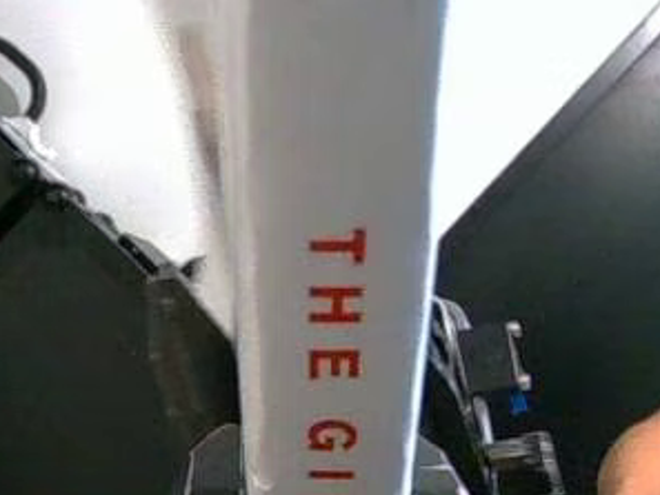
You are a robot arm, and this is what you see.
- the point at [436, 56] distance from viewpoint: 6cm
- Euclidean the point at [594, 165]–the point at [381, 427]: 137cm
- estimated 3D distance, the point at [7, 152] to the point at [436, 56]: 103cm
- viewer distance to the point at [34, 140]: 124cm
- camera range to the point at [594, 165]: 137cm
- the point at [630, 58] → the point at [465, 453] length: 125cm
